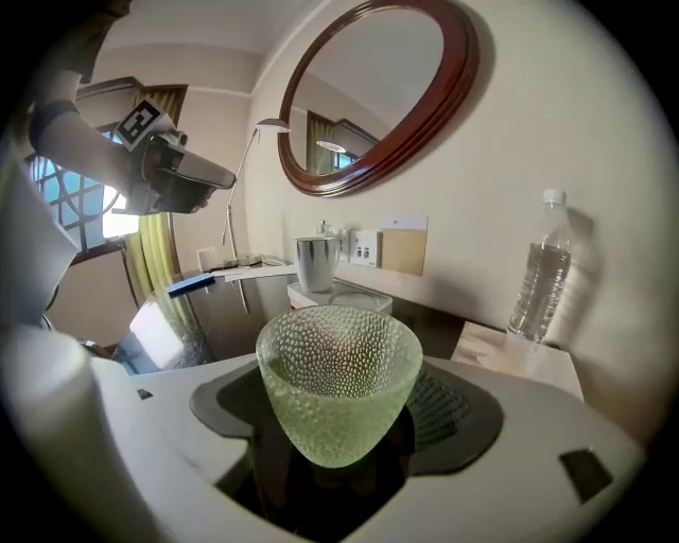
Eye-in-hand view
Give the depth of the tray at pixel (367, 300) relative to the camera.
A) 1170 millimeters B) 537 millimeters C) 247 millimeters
C
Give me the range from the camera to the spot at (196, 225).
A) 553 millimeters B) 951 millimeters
B
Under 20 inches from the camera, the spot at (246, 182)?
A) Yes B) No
B
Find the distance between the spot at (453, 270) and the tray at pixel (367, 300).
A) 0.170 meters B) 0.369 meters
A
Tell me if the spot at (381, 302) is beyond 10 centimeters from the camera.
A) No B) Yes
B
